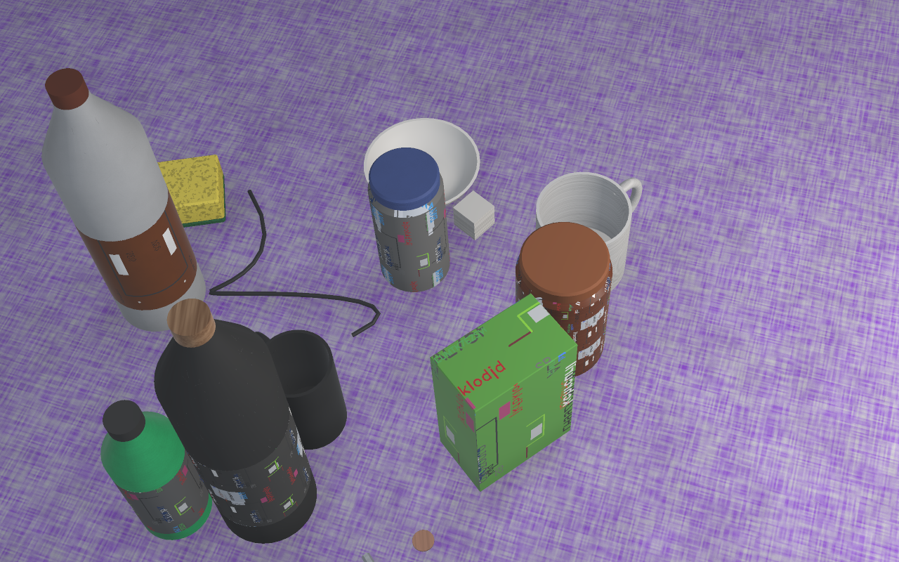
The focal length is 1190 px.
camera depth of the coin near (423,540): 1.04 m.
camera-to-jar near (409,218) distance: 1.07 m.
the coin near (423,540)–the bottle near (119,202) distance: 0.39 m.
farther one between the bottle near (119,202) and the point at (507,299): The point at (507,299).
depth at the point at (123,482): 0.95 m.
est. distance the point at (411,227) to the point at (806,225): 0.42 m.
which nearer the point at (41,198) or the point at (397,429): The point at (397,429).
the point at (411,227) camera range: 1.09 m.
